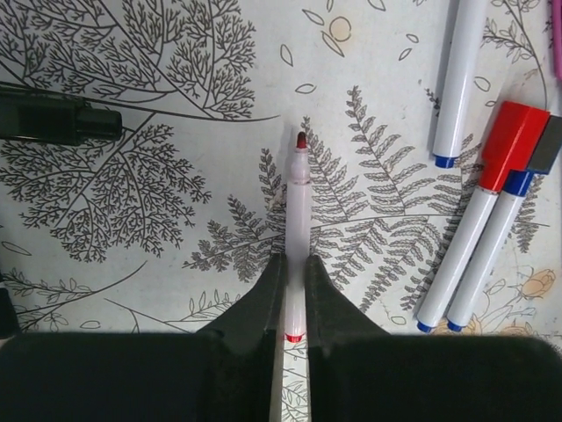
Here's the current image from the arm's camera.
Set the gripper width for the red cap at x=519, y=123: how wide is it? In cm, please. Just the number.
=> 1.7
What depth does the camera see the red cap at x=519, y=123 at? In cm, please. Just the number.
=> 13.7
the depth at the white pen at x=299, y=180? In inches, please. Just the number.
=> 5.3
